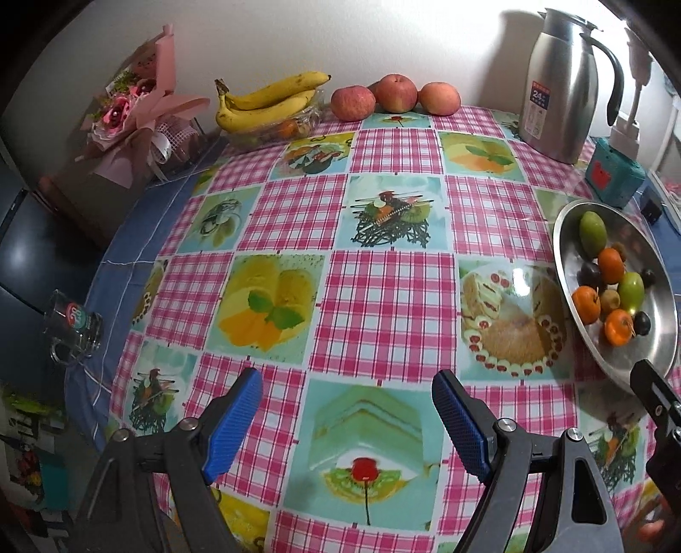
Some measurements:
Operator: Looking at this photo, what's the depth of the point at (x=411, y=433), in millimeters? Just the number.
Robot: 177
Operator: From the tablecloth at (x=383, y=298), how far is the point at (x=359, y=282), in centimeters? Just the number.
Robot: 2.8
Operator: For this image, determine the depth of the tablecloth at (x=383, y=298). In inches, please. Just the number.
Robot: 9.2
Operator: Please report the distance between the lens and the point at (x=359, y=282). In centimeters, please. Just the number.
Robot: 24.4
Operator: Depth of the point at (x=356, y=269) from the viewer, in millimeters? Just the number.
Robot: 251
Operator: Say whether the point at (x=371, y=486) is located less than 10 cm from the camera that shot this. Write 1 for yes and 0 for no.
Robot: 0
